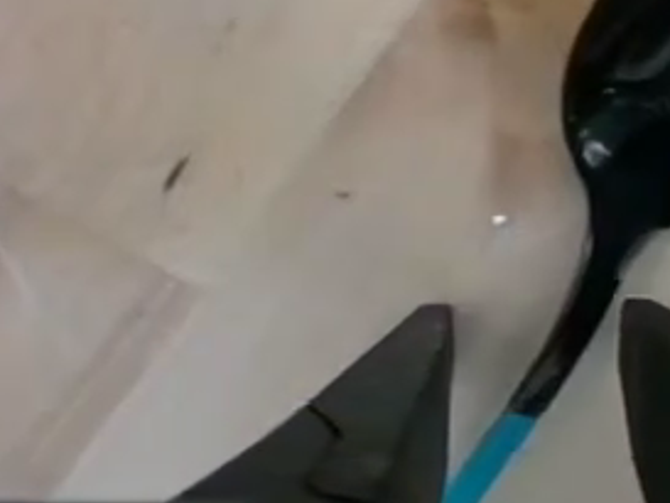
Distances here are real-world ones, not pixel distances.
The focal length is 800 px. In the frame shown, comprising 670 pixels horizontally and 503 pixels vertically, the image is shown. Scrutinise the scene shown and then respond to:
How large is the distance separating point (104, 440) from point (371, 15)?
7.1cm

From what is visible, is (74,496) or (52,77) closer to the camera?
(52,77)

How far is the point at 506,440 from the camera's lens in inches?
4.73

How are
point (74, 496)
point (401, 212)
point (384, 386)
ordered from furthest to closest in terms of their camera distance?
point (74, 496), point (401, 212), point (384, 386)

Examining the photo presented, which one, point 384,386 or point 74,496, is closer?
point 384,386

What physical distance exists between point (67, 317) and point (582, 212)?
68 millimetres

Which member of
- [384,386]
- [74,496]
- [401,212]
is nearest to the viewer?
[384,386]

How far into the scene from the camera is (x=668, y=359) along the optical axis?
83 mm

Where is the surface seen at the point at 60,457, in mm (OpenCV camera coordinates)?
(-38, 29, 121)

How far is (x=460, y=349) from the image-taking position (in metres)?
0.111

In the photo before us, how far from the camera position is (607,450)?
0.397 ft

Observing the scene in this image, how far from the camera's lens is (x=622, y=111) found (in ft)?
0.291

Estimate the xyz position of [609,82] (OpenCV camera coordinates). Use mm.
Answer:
(32, -20, 88)

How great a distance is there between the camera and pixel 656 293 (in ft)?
0.349

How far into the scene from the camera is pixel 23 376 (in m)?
0.114

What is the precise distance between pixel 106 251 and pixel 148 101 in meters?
0.021

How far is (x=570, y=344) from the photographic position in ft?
0.364

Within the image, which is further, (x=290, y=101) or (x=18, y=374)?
(x=18, y=374)

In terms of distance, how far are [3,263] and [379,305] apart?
4.7 centimetres

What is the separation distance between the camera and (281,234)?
103mm

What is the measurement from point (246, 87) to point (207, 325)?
3.4 centimetres

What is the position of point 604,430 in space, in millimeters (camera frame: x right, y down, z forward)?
(41, 28, 119)
